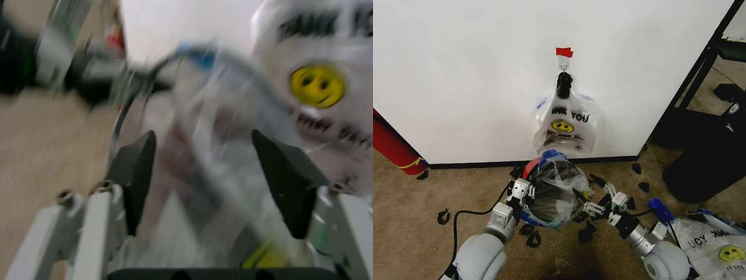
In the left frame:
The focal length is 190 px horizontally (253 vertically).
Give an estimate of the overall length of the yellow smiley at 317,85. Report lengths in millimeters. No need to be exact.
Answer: about 103 millimetres
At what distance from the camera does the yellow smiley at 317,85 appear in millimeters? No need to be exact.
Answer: about 368 millimetres
